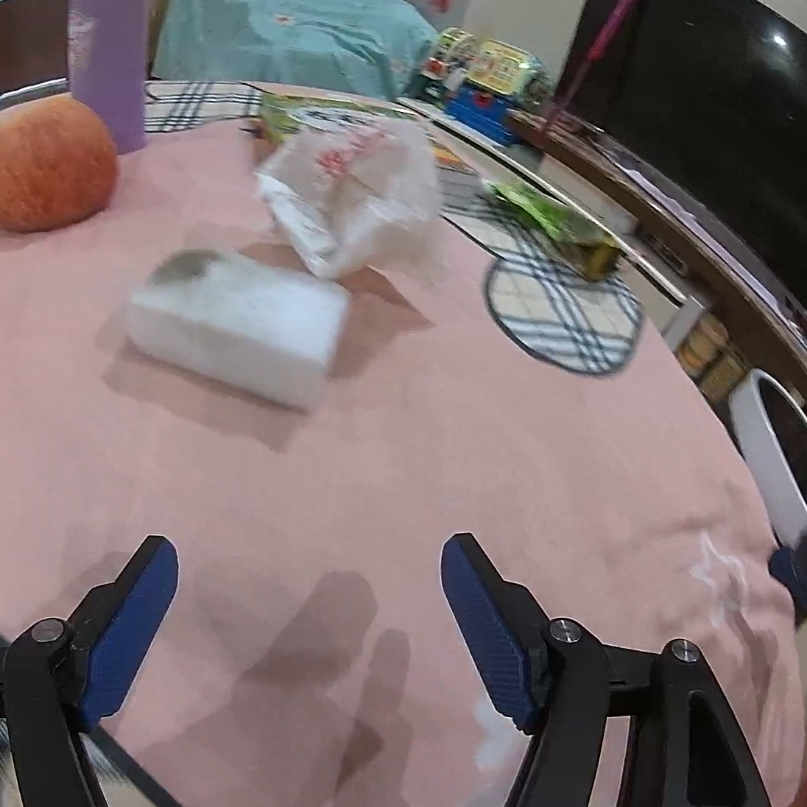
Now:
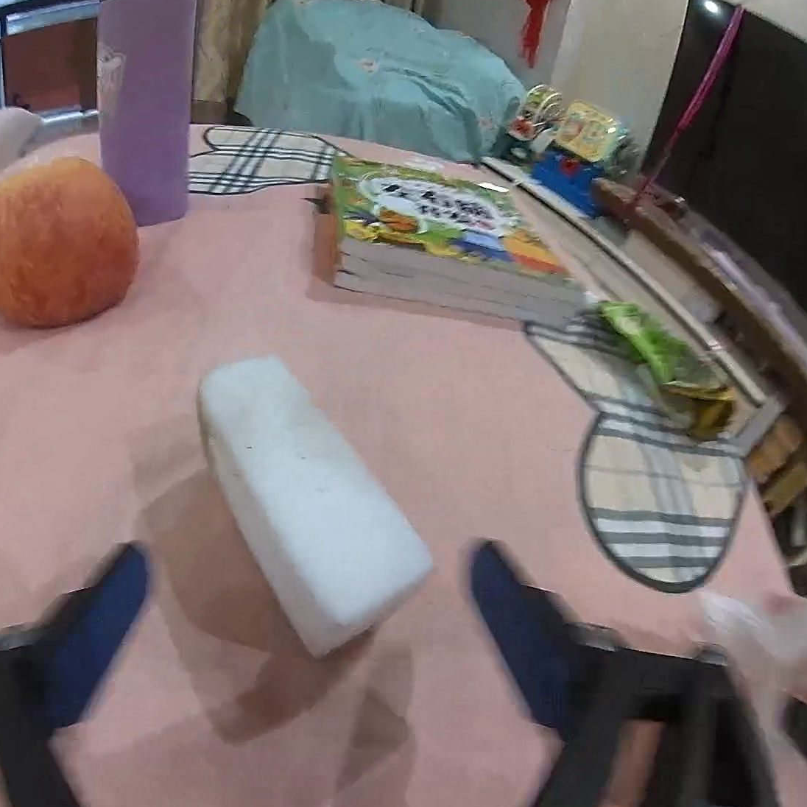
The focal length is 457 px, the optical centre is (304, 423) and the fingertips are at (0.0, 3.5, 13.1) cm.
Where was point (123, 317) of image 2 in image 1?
[111, 215]
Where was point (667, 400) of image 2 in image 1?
[560, 253]
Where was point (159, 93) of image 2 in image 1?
[122, 50]
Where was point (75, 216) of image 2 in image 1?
[75, 136]
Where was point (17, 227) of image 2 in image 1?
[29, 146]
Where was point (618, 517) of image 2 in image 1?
[525, 321]
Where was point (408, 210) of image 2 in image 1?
[329, 128]
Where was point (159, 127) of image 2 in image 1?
[122, 77]
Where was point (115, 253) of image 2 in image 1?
[106, 165]
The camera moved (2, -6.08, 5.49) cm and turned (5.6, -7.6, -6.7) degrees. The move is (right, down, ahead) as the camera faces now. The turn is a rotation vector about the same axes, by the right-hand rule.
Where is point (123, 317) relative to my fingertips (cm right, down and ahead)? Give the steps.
Match in image 1: (111, 215)
Lens distortion: too large to triangulate
Depth ≈ 20.7 cm
Right of the camera ≈ -8.9 cm
Down from the camera ≈ -5.2 cm
From the fingertips = (right, down, depth) - fingertips = (-8.9, -5.2, 20.7) - (0.0, 3.5, 13.1) = (-8.9, -8.7, 7.6) cm
Is that point where the fingertips would close? no
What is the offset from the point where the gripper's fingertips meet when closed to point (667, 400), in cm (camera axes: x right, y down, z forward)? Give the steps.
Match in image 1: (560, 253)
Lens distortion: too large to triangulate
Depth ≈ 21.4 cm
Right of the camera ≈ 22.3 cm
Down from the camera ≈ -1.4 cm
From the fingertips = (right, down, depth) - fingertips = (22.3, -1.4, 21.4) - (0.0, 3.5, 13.1) = (22.3, -4.9, 8.3) cm
Is that point where the fingertips would close? no
